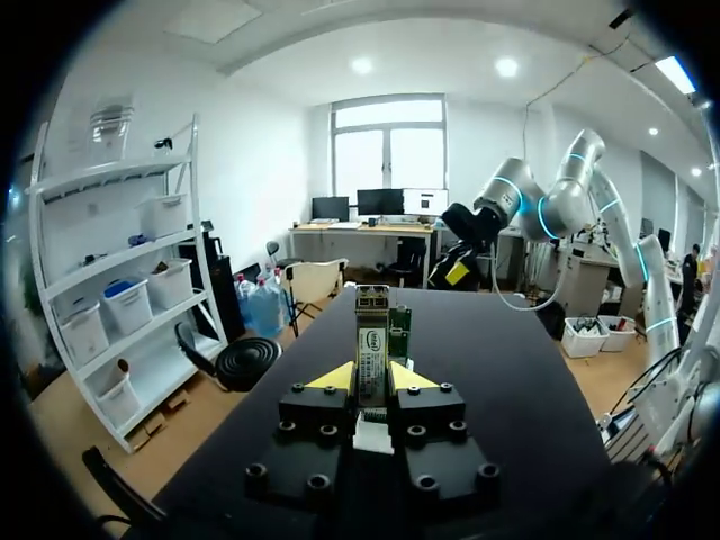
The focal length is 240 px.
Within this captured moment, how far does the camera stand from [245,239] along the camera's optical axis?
2.308 meters

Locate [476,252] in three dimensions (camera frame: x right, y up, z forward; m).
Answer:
(0.205, 0.044, 0.428)

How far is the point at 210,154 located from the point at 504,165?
2360mm

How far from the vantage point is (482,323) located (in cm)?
62.0

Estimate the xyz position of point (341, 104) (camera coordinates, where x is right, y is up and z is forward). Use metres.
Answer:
(-0.446, 2.568, 2.862)

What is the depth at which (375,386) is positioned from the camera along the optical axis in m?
0.115

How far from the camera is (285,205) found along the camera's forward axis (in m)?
2.877

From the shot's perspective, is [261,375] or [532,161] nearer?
[261,375]

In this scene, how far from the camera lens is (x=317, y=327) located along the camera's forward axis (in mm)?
631

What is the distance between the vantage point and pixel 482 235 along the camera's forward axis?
422 mm

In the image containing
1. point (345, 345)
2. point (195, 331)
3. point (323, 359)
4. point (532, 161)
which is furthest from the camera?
point (532, 161)

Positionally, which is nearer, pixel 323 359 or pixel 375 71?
pixel 323 359

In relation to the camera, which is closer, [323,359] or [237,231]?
[323,359]

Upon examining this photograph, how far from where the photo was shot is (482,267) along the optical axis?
278.4 cm

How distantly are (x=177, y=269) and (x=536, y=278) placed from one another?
323.9cm

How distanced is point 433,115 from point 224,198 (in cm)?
279.5

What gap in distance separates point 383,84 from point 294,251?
8.392ft

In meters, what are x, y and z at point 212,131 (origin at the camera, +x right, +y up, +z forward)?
(-1.521, 1.378, 1.565)

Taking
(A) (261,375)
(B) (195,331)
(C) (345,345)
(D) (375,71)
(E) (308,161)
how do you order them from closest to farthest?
(C) (345,345) → (A) (261,375) → (B) (195,331) → (D) (375,71) → (E) (308,161)

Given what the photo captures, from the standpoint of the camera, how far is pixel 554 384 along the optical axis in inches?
13.73

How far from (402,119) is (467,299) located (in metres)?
3.017

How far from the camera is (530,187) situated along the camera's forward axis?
43.0 cm

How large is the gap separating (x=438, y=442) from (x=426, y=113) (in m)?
3.508
